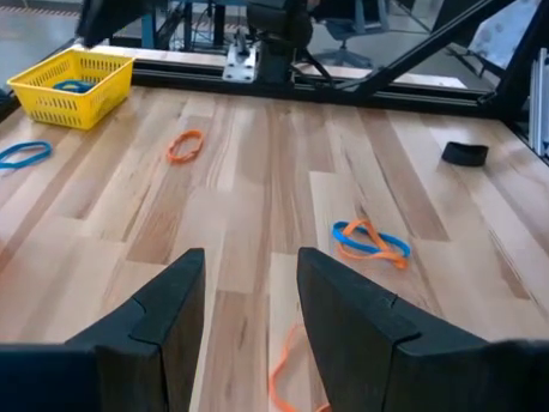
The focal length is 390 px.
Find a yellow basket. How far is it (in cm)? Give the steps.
Position in the image: (56, 107)
Endpoints: (12, 77), (125, 97)
Span in the image = √((125 − 12)² + (97 − 77)²) = 115 px
Physical span ≈ 14.9 cm
Distance from the camera = focal length × physical span / span in the image = 390 × 14.9 / 115 = 50.5 cm
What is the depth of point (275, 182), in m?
0.44
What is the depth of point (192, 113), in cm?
57.0
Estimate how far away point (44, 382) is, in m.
0.04
